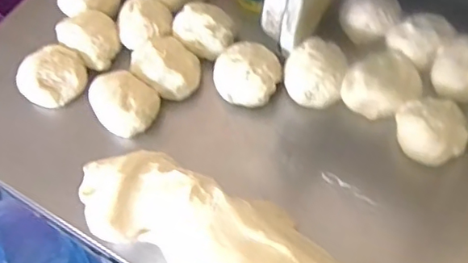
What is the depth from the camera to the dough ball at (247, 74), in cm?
59.8
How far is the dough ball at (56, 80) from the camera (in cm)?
62.7
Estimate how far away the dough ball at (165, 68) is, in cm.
61.6
